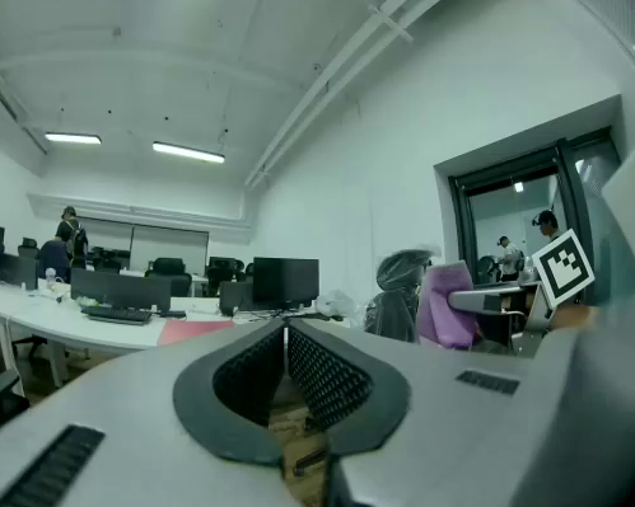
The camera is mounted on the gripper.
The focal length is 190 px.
**Question:** distance from camera to the spot at column 163, row 87 in m? Tell me briefly.
**Answer:** 1.50 m, roughly.

**Question:** What depth would a depth sensor at the camera report for the spot at column 423, row 113 in m? Tell me briefly.
**Answer:** About 1.11 m from the camera.

**Question:** the spot at column 285, row 71 further than 4 m from cam
**Answer:** No

